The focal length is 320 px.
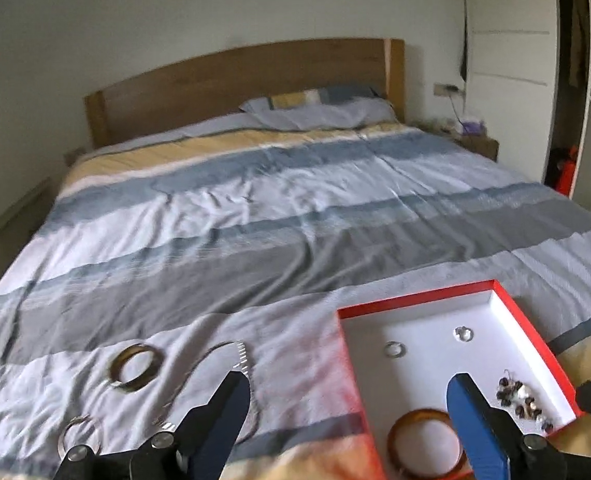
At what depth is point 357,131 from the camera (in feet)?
4.478

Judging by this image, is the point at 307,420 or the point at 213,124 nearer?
the point at 307,420

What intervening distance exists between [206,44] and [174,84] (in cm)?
28.0

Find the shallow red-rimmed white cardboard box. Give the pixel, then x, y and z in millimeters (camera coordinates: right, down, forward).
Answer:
[417,300], at (139, 68, 343)

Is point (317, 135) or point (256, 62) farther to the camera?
point (256, 62)

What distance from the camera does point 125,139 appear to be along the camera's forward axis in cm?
160.9

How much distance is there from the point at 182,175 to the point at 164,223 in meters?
0.410

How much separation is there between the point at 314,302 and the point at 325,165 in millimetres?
614

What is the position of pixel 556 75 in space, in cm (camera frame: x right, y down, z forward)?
(117.9, -88.7, 100.9)

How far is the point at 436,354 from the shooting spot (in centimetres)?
30.5

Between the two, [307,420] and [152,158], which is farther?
[152,158]

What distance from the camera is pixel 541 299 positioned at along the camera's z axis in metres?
0.338

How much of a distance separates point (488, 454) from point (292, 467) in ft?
0.693

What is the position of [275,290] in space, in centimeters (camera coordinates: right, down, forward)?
(-2.8, 6.9, 43.8)

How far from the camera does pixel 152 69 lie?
1.489 metres

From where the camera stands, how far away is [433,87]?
1771 mm

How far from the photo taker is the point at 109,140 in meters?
1.596

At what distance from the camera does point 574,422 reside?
185 mm

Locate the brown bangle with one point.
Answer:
(133, 369)
